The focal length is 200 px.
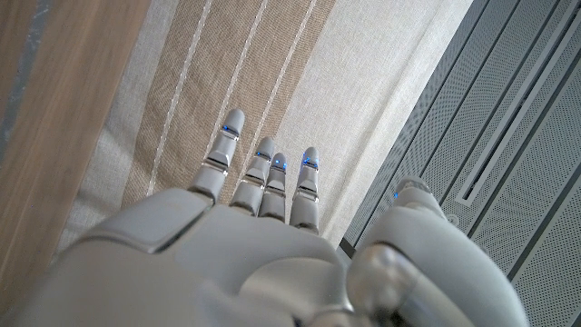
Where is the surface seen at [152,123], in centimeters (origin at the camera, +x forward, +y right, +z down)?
(46.3, -31.1, -9.7)

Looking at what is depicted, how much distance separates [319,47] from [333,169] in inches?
13.14

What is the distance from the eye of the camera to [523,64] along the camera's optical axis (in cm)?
101.7

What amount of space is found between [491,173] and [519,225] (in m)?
0.236

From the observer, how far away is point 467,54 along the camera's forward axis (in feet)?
4.054

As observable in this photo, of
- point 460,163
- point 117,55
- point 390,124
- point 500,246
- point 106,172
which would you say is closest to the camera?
point 117,55

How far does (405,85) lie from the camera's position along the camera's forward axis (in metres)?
0.676

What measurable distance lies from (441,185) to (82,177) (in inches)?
58.62

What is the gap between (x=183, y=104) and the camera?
0.473 metres

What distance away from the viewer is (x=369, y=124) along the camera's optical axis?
0.668 m

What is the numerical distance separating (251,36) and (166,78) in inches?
8.54

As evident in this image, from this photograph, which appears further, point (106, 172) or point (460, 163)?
point (460, 163)

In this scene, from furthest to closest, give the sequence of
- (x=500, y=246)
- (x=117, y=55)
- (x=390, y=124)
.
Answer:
(x=500, y=246)
(x=390, y=124)
(x=117, y=55)

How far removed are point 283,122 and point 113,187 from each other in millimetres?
439

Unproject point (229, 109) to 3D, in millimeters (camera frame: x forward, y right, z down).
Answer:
(508, -146, -138)

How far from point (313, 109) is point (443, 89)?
1.212 metres

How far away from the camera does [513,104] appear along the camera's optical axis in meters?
0.995

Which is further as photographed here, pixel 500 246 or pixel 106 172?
pixel 500 246

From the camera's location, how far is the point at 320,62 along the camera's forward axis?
55.6cm

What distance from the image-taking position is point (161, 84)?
45.0cm

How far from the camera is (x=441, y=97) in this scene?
1.291 meters

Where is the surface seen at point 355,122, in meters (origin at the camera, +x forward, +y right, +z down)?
(0.645, 0.220, -0.138)
